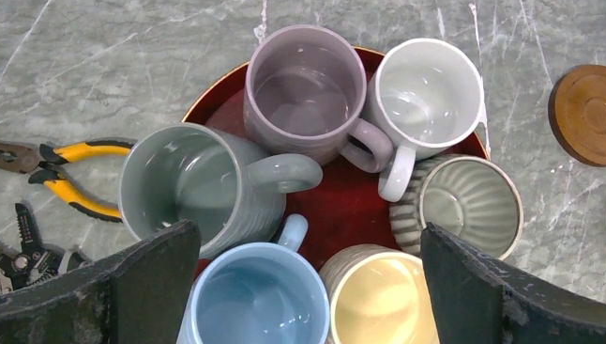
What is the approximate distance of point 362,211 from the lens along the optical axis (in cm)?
37.4

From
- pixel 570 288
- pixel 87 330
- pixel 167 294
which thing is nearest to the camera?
pixel 87 330

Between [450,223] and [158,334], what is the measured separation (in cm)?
31.0

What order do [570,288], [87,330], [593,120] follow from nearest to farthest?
[87,330] < [570,288] < [593,120]

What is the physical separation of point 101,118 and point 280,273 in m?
0.21

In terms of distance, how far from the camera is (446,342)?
0.12m

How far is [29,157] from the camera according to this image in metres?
0.35

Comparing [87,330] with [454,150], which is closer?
[87,330]

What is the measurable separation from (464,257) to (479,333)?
0.02 meters

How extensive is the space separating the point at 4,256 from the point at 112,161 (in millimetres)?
111

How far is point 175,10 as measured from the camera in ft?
1.31

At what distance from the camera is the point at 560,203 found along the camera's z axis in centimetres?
39.4

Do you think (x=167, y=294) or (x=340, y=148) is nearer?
(x=167, y=294)

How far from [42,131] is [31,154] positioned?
0.03 metres

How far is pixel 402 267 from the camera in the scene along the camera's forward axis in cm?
30.2

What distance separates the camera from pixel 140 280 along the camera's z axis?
0.342 ft

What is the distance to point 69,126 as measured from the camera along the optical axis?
1.217ft

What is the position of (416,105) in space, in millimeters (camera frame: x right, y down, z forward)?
(106, -62, 375)

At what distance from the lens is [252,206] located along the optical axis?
0.907ft

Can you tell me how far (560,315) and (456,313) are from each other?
4.4 cm

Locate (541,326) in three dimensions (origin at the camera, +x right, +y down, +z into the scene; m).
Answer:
(0.040, 0.026, 0.064)

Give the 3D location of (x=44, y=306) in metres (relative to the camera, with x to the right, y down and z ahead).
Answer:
(-0.046, 0.024, 0.073)

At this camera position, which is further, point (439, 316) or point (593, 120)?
point (593, 120)
